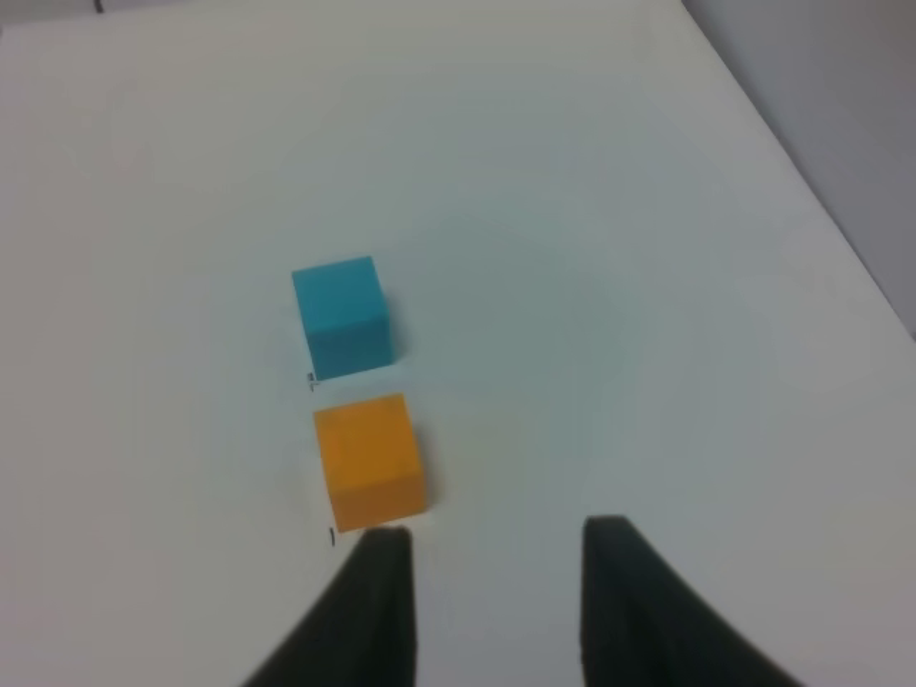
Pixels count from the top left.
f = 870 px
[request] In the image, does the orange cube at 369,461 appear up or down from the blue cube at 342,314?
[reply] Down.
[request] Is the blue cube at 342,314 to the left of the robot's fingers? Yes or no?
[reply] Yes.
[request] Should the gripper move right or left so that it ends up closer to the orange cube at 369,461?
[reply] Left.
